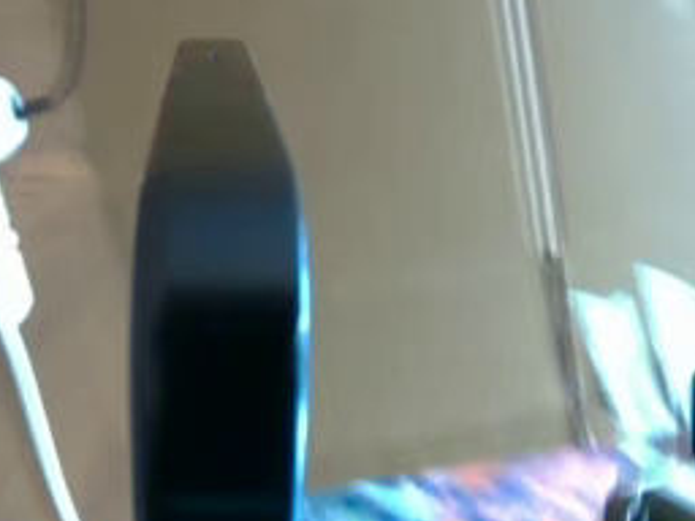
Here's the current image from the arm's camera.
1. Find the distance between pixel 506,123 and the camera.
Around 0.907 meters.
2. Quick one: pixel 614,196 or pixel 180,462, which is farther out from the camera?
Pixel 614,196.
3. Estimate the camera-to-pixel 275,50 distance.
Around 0.883 meters.
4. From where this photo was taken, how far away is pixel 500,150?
Around 0.912 meters.
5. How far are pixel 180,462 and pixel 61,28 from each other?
Around 0.895 meters.
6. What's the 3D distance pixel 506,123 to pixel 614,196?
Around 0.132 meters.
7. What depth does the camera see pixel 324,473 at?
Around 0.985 meters.
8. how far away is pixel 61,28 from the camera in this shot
Around 0.867 meters.
